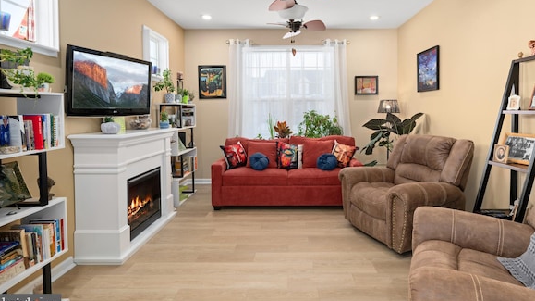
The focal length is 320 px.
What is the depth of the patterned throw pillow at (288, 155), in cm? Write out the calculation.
Endpoints: (287, 142), (287, 169)
Real size ~ 37.9 cm
Apparent size = 169 - 142 = 27 px
Depth = focal length * real size / apparent size = 320 * 37.9 / 27 = 449.2 cm
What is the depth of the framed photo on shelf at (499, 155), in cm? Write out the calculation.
Endpoints: (500, 144), (500, 163)
Real size ~ 15.0 cm
Apparent size = 163 - 144 = 19 px
Depth = focal length * real size / apparent size = 320 * 15.0 / 19 = 252.6 cm
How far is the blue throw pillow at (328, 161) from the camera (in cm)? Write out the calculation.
Endpoints: (316, 162), (338, 162)
Real size ~ 29.3 cm
Apparent size = 338 - 316 = 22 px
Depth = focal length * real size / apparent size = 320 * 29.3 / 22 = 426.2 cm
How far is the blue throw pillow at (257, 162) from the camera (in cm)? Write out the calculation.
Endpoints: (249, 161), (269, 161)
Real size ~ 26.7 cm
Apparent size = 269 - 249 = 20 px
Depth = focal length * real size / apparent size = 320 * 26.7 / 20 = 427.2 cm
